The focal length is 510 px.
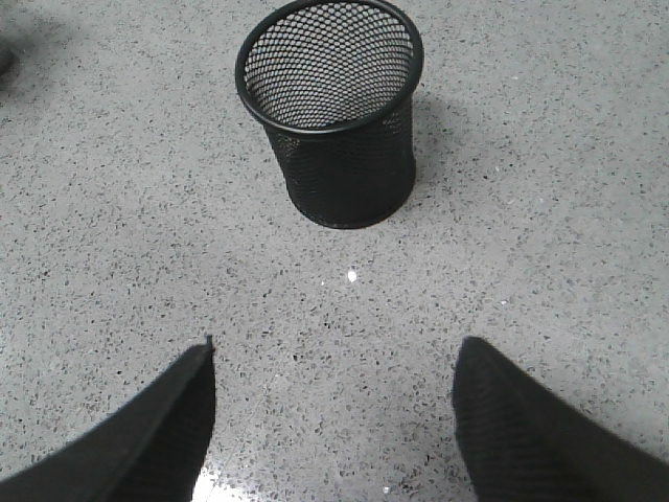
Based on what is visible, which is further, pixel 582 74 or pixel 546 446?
pixel 582 74

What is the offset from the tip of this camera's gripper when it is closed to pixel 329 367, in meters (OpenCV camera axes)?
(-0.005, 0.036, 0.156)

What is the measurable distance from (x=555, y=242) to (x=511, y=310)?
49 millimetres

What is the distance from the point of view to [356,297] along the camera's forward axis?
28.9 cm

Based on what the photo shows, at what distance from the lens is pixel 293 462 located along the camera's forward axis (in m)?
0.254

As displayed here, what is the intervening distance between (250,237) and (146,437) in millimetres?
242

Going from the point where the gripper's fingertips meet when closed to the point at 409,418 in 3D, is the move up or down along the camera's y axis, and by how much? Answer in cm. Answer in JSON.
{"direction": "down", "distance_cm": 5.7}

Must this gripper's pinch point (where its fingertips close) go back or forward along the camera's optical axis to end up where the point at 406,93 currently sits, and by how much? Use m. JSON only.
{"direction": "forward", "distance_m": 0.111}

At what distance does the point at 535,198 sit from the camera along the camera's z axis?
302mm

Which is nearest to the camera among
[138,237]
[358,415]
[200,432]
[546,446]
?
[546,446]

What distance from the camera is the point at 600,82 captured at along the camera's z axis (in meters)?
0.334

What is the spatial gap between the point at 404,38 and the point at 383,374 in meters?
0.170

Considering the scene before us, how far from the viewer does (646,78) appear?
1.083ft

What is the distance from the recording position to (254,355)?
0.923 feet

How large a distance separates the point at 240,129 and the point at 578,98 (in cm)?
22.3

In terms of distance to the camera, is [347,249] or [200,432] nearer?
[200,432]

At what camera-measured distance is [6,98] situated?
400mm

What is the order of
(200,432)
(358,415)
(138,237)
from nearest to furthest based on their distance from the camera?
(200,432)
(358,415)
(138,237)

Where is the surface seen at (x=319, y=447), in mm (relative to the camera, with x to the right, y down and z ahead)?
(-10, 103, 256)

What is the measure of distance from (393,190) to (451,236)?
44 millimetres

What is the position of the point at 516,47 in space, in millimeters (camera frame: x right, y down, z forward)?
(123, -133, 357)

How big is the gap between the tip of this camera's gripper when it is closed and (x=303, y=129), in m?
0.136

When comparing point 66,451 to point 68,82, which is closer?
point 66,451

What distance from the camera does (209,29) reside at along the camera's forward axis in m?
0.406

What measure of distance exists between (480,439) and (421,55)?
0.186 meters

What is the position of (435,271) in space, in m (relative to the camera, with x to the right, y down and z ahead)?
(0.055, 0.018, 0.290)

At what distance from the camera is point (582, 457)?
69mm
